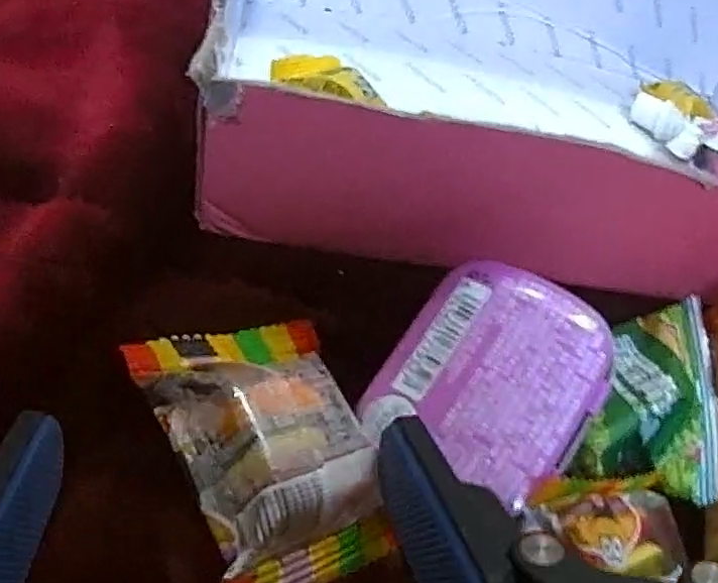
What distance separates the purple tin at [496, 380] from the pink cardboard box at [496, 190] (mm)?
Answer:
Best guess: 46 mm.
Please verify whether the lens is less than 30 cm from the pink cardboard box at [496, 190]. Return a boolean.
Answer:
true
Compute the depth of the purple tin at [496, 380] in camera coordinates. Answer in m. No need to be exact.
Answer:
It's 0.13 m away.
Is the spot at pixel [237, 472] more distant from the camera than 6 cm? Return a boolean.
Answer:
true
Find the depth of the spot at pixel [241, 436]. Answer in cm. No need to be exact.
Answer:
About 11 cm.
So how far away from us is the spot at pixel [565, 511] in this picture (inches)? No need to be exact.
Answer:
Roughly 5 in from the viewpoint.
